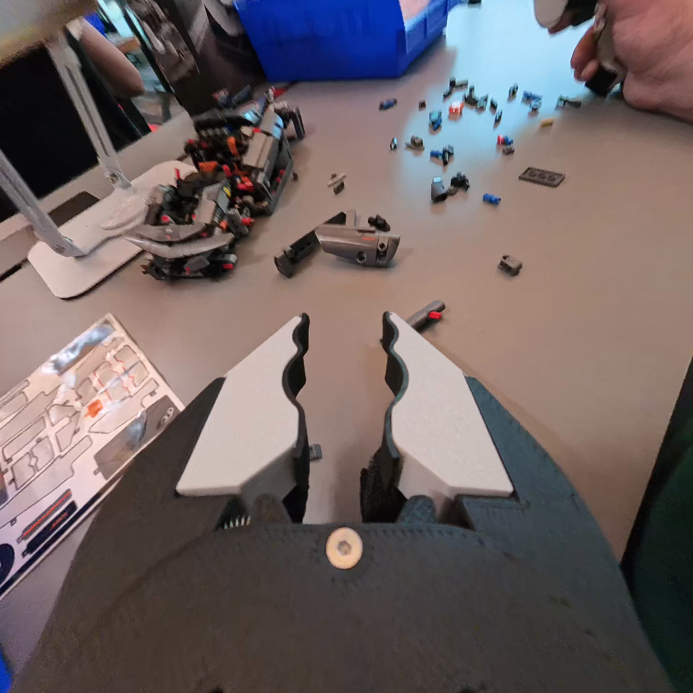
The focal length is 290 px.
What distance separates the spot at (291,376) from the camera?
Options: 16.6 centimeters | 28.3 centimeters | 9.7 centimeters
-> 9.7 centimeters
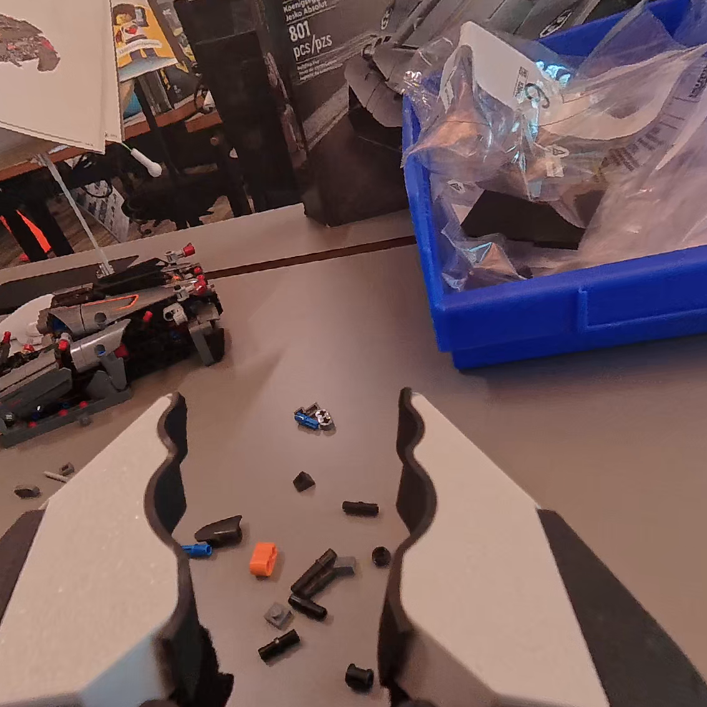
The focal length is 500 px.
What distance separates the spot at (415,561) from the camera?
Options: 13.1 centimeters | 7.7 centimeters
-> 7.7 centimeters
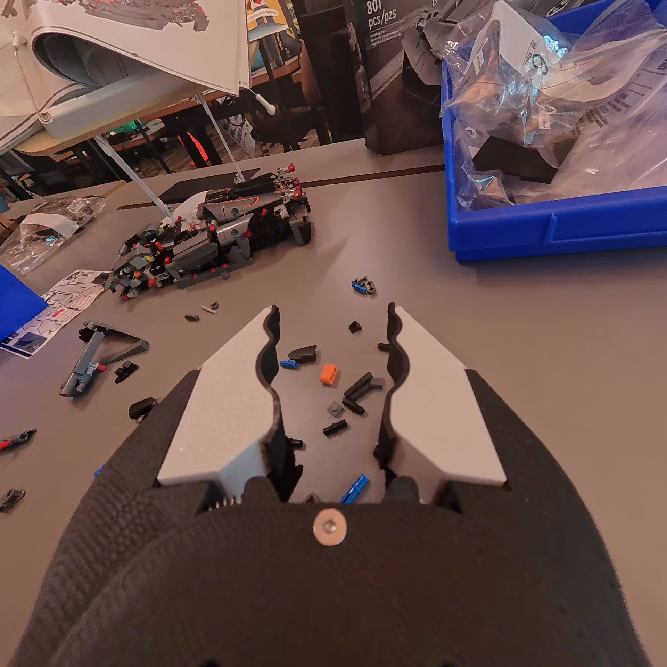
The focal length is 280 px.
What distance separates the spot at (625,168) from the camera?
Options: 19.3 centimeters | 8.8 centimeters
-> 19.3 centimeters
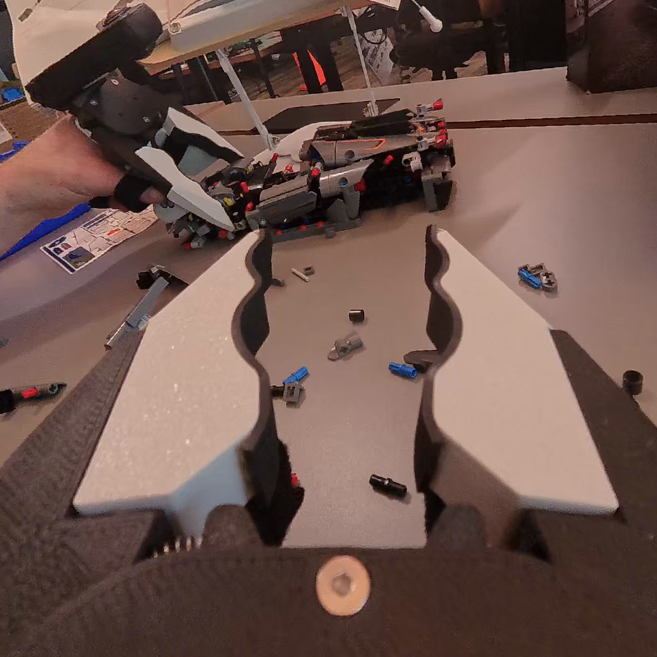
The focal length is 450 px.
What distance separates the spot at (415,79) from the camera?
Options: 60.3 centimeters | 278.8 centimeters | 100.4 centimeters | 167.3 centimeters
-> 278.8 centimeters
